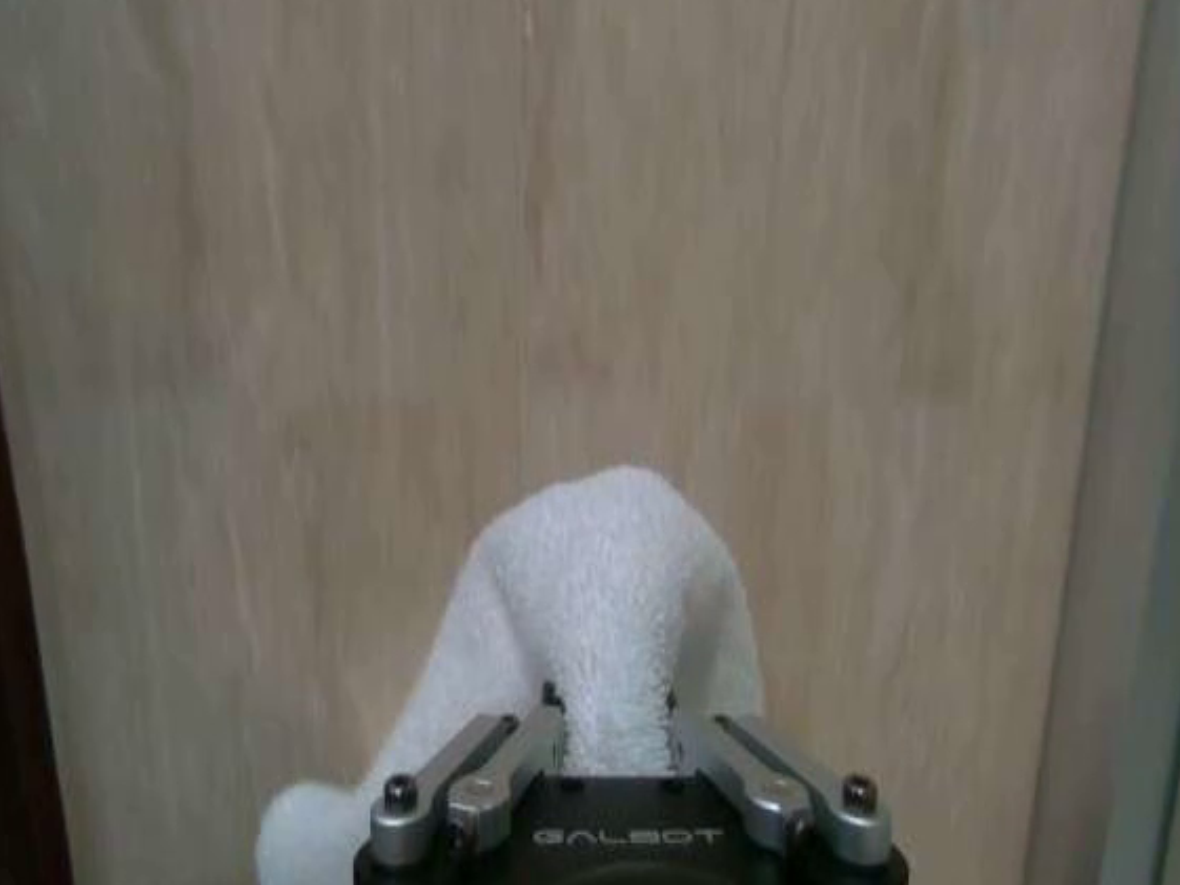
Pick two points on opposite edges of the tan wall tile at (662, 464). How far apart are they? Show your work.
Actual size ≈ 49.9 cm
Edge pixels: (15, 464), (1103, 464)
Apparent size = 1103 − 15 = 1088 px
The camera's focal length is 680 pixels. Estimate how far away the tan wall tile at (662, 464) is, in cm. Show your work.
Distance = focal length × actual size ÷ apparent size = 680 × 49.9 ÷ 1088 = 31.2 cm
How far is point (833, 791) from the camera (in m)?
0.14
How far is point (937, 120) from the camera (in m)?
0.29
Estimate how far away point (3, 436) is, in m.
0.31
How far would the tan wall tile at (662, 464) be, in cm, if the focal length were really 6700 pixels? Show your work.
Distance = focal length × actual size ÷ apparent size = 6700 × 49.9 ÷ 1088 = 307.3 cm
